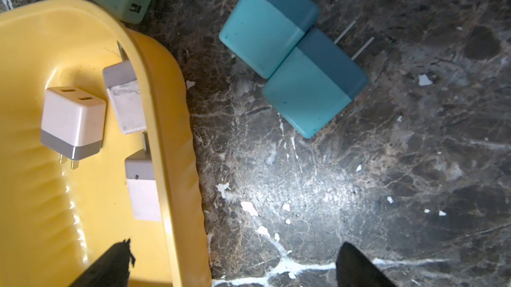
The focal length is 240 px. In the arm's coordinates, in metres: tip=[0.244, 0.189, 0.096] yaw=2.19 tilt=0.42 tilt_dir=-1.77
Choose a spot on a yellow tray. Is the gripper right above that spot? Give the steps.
Yellow tray: pixel (51, 214)
Where the gripper would land: (266, 170)
Offset right in the picture ≈ -0.194 m
Offset up in the picture ≈ -0.056 m
Picture right, in the arm's axes = (cos(yaw), sin(yaw)) = (cos(2.19), sin(2.19)) = (-0.580, 0.814)
Picture up, in the arm's axes = (-sin(yaw), cos(yaw)) = (-0.814, -0.580)
Move = offset right × picture right + offset up × picture up = -0.194 × (-0.580, 0.814) + (-0.056) × (-0.814, -0.580) = (0.158, -0.125) m
Target = tip + move = (0.244, 0.189) + (0.158, -0.125) = (0.402, 0.064) m
Distance to move = √(0.158² + (-0.125)²) = 0.201 m
Lined up (within 0.02 m)? 0.201 ≥ 0.02, so no
